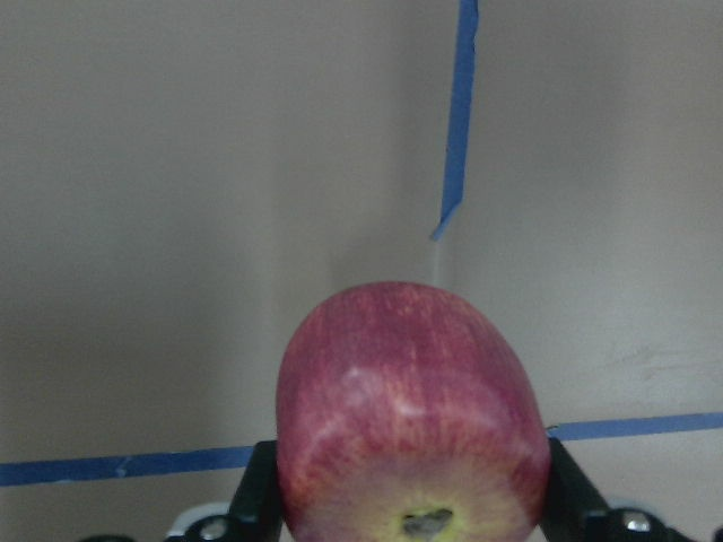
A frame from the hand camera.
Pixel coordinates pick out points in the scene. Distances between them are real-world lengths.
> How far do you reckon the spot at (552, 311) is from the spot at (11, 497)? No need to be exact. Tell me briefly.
About 255 mm, straight-line.
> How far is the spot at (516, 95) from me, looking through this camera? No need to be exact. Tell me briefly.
Around 240 mm.
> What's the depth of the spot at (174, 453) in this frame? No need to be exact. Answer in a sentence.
I'd estimate 228 mm.
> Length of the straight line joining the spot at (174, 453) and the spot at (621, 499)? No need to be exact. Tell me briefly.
Around 238 mm, point to point.
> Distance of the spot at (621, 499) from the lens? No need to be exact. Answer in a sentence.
It's about 289 mm away.
